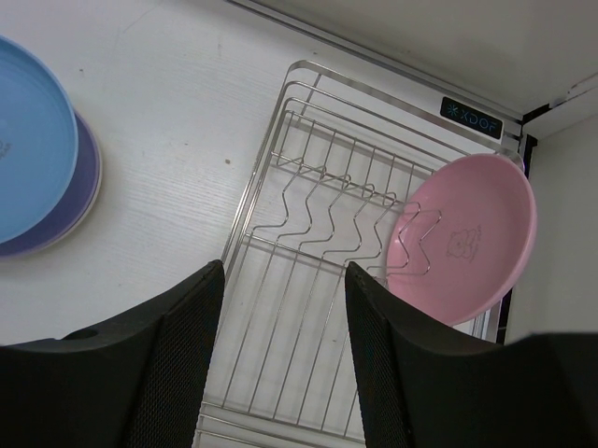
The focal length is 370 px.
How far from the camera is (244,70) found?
0.488m

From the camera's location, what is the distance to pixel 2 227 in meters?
0.320

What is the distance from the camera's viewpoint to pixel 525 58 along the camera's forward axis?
492mm

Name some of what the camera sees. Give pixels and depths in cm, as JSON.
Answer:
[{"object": "rack", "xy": [317, 233], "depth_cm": 47.8}, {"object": "pink plate", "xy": [466, 238], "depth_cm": 39.9}]

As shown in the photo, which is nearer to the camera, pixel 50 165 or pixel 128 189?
pixel 50 165

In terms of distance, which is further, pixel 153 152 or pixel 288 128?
pixel 288 128

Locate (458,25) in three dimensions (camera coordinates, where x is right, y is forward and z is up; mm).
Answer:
(207, 470, 265)

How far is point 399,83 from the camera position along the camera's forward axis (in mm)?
540

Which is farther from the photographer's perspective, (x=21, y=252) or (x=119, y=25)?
(x=119, y=25)

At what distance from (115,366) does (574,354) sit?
0.212ft

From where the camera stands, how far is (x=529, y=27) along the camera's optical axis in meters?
0.446

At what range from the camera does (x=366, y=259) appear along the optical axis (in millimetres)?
487

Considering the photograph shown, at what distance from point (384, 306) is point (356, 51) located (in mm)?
524

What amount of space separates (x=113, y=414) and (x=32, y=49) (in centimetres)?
52.6

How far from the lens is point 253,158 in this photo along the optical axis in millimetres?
474

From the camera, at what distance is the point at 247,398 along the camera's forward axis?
43.2cm

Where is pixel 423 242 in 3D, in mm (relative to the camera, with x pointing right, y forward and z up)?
(153, 449, -16)
